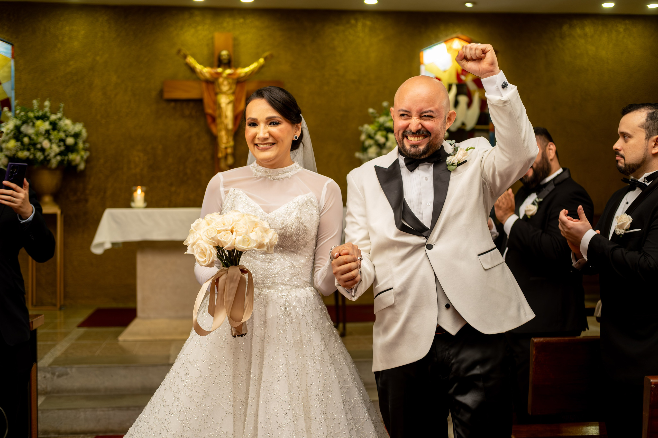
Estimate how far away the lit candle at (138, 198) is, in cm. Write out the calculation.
Edges: (138, 185), (138, 207)
True span ≈ 17.6 cm
Apparent span = 207 − 185 = 22 px
Focal length ≈ 970 px
Distance = focal length × true span / apparent span = 970 × 17.6 / 22 = 776.0 cm
